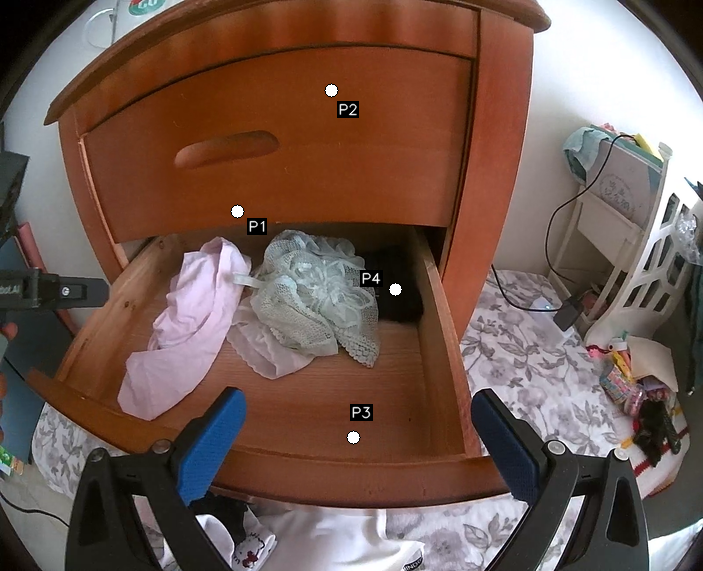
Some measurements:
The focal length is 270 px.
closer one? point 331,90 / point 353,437 Point 331,90.
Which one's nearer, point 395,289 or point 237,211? Point 237,211.
